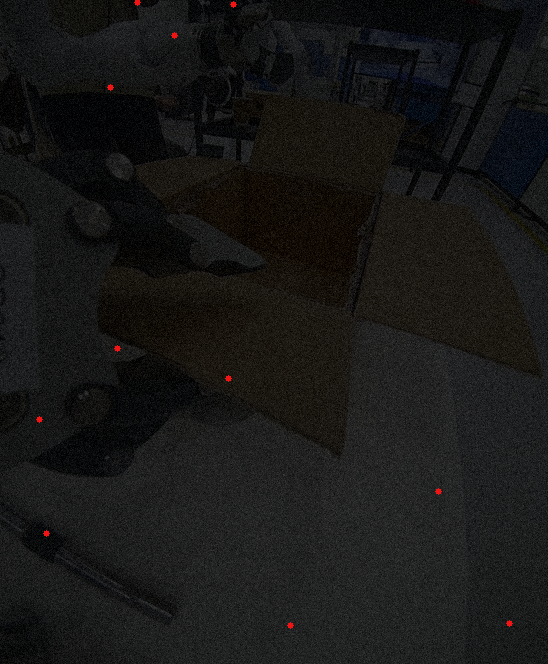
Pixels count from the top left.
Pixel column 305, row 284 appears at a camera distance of 43.9 cm.
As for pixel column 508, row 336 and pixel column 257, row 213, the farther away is pixel column 257, row 213.
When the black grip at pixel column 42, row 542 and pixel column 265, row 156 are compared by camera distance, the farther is pixel column 265, row 156.
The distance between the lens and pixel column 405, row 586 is 18.4 cm.
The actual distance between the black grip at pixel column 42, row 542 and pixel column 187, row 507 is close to 11.2 cm.
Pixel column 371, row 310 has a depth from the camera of 16.2 cm.
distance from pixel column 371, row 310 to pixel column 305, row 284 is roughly 28.4 cm
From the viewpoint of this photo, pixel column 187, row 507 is 21.6 cm away.
